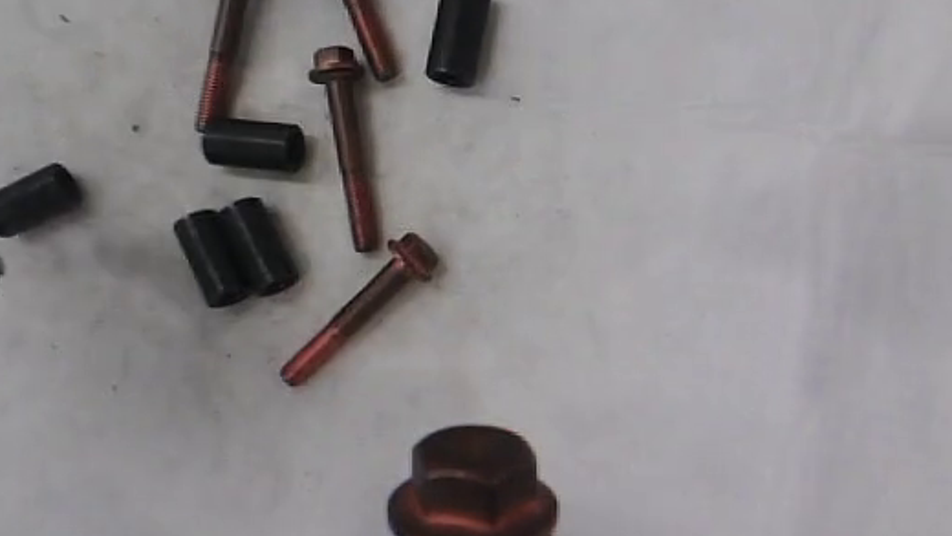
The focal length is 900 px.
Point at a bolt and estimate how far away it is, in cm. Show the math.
Pixel: (414, 260)
Edge pixels: (286, 364), (427, 245)
Span in the image = √((427 − 286)² + (364 − 245)²) = 185 px
Real span ≈ 7.0 cm
Distance from the camera = focal length × real span / span in the image = 900 × 7.0 / 185 = 34.1 cm
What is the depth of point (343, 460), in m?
0.34
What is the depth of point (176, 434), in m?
0.35
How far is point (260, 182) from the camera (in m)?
0.34
